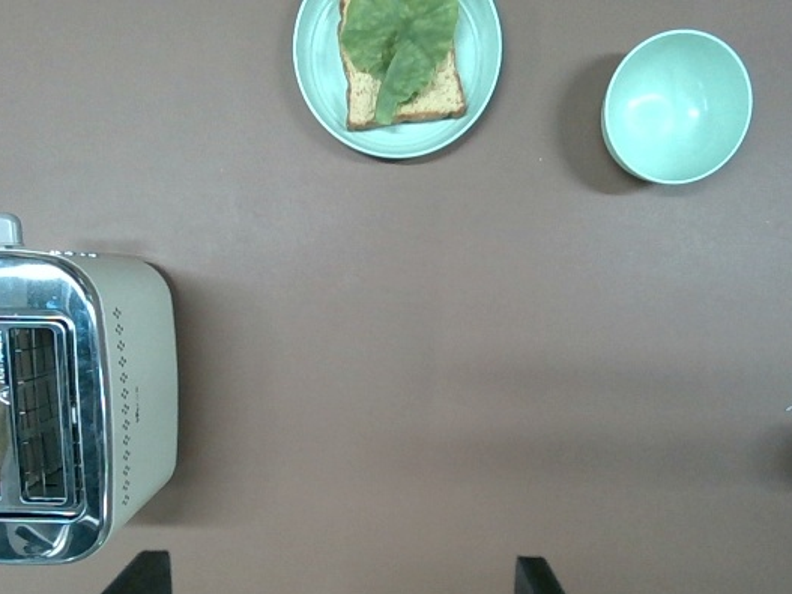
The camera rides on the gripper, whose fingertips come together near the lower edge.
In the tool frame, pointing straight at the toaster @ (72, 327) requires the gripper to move up.
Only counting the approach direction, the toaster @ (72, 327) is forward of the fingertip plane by 278 millimeters.
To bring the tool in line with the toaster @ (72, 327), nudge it left.
